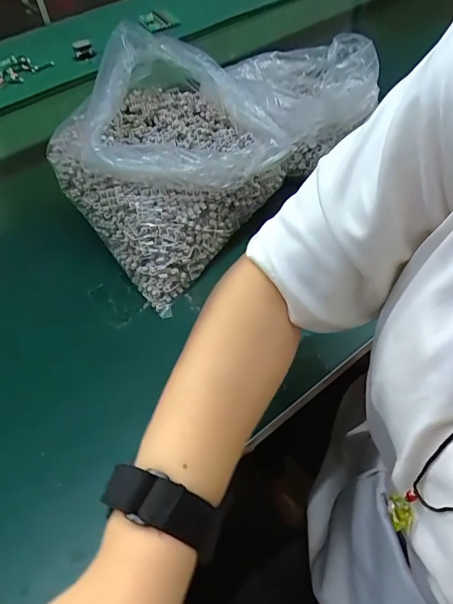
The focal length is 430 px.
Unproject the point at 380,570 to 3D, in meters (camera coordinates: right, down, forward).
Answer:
(0.133, 0.232, 0.371)

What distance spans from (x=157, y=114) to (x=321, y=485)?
1.684 ft

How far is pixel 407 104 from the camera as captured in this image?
0.205 meters

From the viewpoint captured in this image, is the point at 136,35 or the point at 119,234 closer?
the point at 119,234

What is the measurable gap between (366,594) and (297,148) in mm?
493

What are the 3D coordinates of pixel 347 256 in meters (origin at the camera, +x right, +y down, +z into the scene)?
(0.071, -0.027, 0.254)

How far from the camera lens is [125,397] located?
0.440 meters

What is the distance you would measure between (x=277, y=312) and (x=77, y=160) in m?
0.331

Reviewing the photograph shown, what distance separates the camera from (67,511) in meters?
0.363

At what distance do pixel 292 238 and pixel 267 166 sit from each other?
0.855 feet

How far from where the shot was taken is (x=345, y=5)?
124.6 cm

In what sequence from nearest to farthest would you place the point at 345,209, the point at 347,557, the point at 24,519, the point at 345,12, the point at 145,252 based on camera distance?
the point at 345,209
the point at 24,519
the point at 347,557
the point at 145,252
the point at 345,12

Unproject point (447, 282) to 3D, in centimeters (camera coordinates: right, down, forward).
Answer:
(10.7, -0.9, 20.7)

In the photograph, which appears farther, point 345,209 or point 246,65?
point 246,65

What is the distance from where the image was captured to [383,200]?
0.726ft

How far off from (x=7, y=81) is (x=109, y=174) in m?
0.597

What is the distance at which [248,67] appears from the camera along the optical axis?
0.602 metres

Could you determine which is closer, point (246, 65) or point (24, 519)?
point (24, 519)

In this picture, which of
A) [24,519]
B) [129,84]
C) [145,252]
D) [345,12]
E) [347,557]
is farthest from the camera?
[345,12]

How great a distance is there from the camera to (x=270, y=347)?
0.270 m

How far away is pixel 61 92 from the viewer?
88.9 cm

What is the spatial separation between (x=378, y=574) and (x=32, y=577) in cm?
28.5

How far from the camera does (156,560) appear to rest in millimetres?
202
